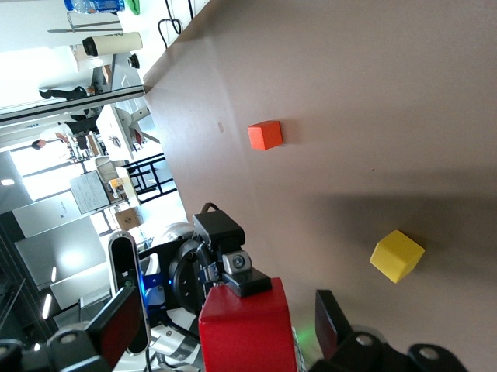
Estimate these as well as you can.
If I want a cropped picture showing the red block at pixel 245,332 without the yellow block at pixel 396,256, should I cut from the right or left side?
right
Going by the picture, should the yellow block at pixel 396,256 be shifted left or right to make it more off-centre?
right
